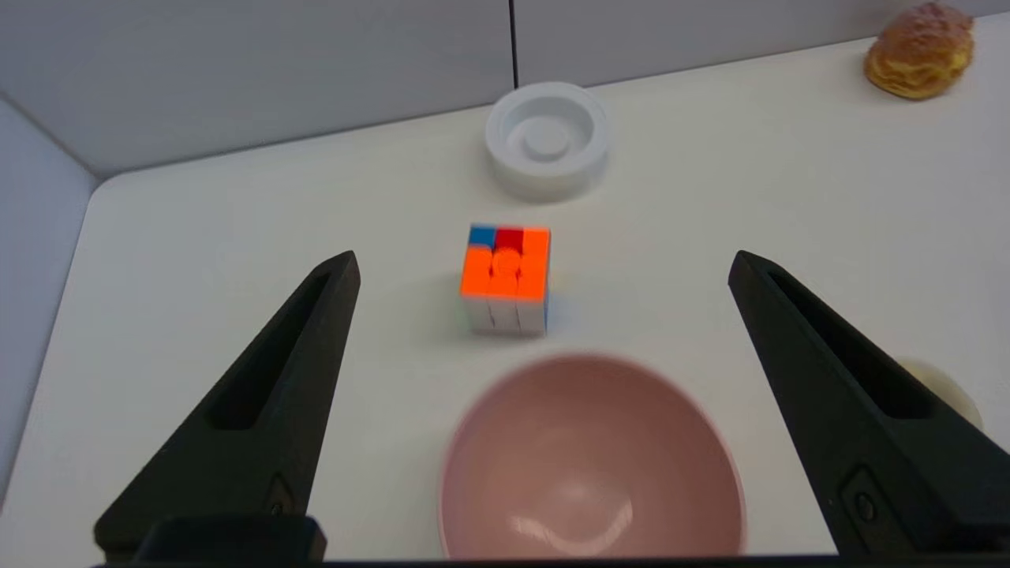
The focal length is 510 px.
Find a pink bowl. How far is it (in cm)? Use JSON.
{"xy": [592, 462], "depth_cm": 31.5}
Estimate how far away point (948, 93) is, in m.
0.466
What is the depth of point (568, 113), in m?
0.446
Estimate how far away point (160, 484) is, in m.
0.065
